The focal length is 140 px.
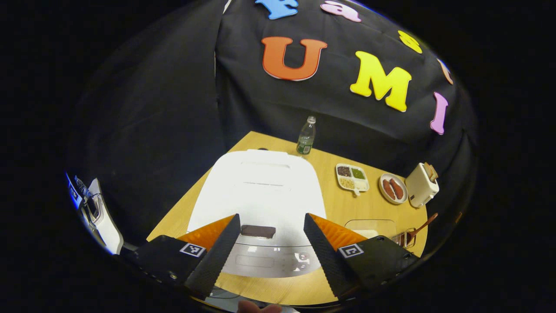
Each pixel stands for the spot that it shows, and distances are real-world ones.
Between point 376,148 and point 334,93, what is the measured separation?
15.74 inches

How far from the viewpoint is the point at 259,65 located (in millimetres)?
526

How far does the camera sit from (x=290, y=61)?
0.49 metres

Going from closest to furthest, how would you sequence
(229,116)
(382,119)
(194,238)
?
(194,238)
(382,119)
(229,116)

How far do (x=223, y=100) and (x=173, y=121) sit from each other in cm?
30.5

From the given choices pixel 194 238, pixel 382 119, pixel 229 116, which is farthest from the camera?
pixel 229 116

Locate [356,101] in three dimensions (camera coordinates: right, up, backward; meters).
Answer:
(0.374, 0.297, -0.526)

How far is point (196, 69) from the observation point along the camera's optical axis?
0.46 m

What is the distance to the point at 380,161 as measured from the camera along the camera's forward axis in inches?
25.19

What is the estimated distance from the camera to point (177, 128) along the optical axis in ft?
1.79

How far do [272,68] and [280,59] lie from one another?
66 mm

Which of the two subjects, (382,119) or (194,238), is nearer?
(194,238)

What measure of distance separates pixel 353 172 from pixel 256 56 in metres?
0.75

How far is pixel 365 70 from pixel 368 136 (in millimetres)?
381

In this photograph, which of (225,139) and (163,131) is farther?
(225,139)

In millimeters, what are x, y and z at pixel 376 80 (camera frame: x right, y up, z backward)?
(464, 410, -421)

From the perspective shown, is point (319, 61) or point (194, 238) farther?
point (319, 61)

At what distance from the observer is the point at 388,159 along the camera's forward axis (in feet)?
2.00

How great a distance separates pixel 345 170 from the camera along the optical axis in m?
0.51

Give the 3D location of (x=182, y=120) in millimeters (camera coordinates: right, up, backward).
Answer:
(-469, 209, -552)

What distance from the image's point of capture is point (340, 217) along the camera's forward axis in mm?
346

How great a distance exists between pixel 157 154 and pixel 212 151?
0.35 m

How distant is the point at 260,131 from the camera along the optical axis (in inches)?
29.19
